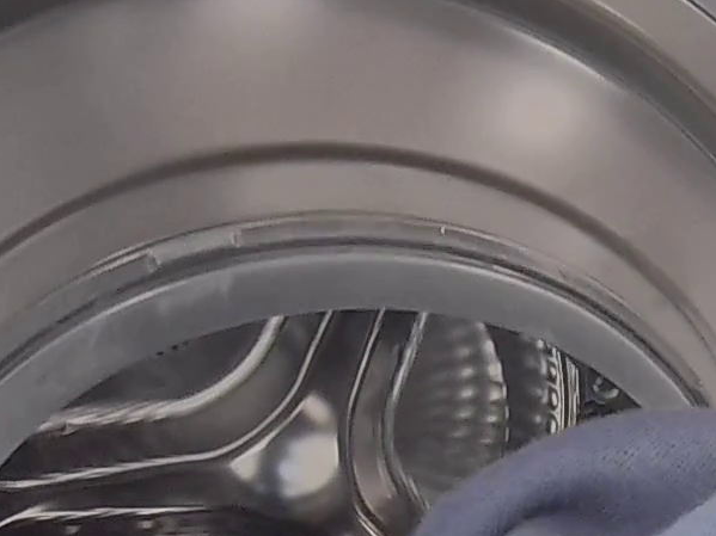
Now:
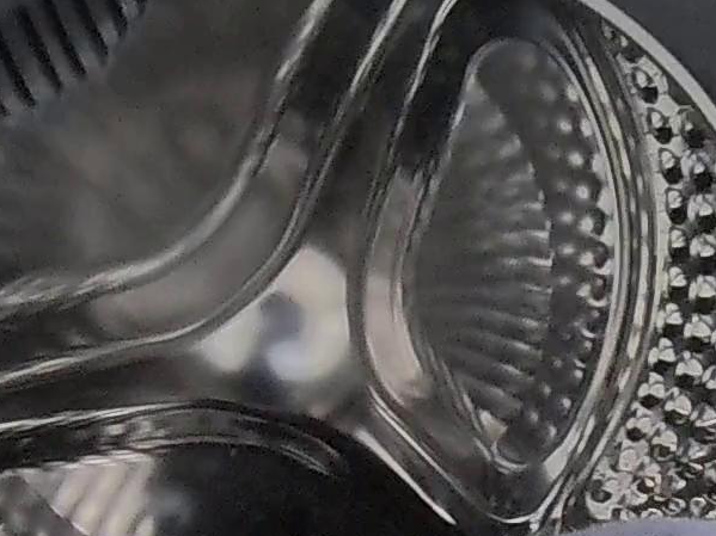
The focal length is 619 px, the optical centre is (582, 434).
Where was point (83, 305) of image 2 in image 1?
[133, 428]
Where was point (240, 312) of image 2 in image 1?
[256, 443]
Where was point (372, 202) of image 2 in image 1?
[360, 363]
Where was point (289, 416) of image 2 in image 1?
[291, 522]
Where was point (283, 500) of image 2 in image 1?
out of view
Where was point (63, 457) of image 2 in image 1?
out of view
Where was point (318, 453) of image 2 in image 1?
out of view
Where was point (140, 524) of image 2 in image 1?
out of view
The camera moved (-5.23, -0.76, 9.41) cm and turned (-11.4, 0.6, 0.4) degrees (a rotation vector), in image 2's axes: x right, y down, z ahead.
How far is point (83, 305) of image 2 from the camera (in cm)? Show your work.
In image 1: (133, 428)
Lens distortion: too large to triangulate
Depth by eye ≈ 25.0 cm
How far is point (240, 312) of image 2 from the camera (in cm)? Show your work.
In image 1: (256, 443)
Lens distortion: too large to triangulate
Depth by eye ≈ 28.8 cm
